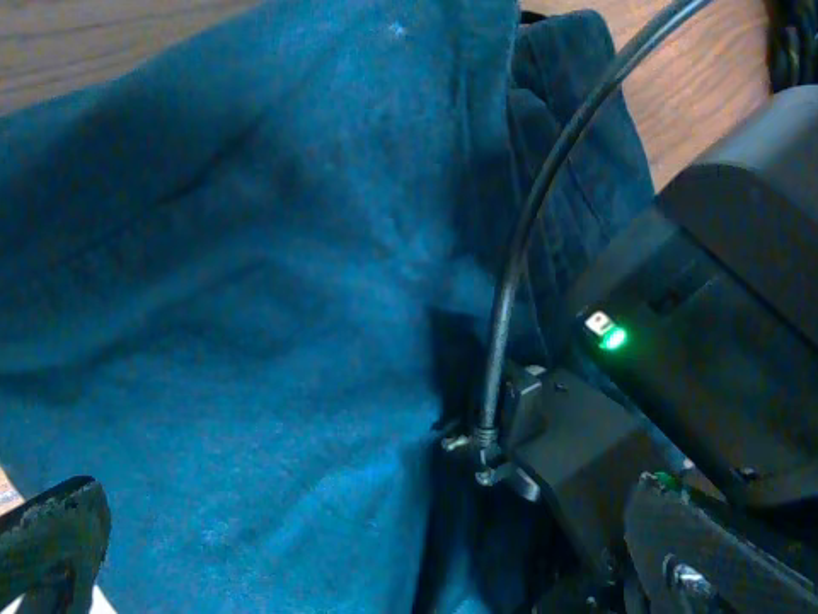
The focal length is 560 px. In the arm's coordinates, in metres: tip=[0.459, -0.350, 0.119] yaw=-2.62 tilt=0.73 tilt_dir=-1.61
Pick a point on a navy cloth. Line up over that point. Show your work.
Navy cloth: pixel (178, 263)
Spot straight below the gripper: (226, 442)
Offset right in the picture ≈ -0.021 m
Offset up in the picture ≈ 0.060 m
Picture right, in the arm's axes = (cos(yaw), sin(yaw)) = (cos(-2.62), sin(-2.62)) = (-0.867, -0.498)
Picture up, in the arm's axes = (-sin(yaw), cos(yaw)) = (0.498, -0.867)
Move = offset right × picture right + offset up × picture up = -0.021 × (-0.867, -0.498) + 0.060 × (0.498, -0.867) = (0.048, -0.042) m
Target = tip + move = (0.459, -0.350) + (0.048, -0.042) = (0.507, -0.392) m
Length of the move = √(0.048² + (-0.042)²) = 0.064 m
Already lined up (within 0.02 m)? 0.064 ≥ 0.02, so no
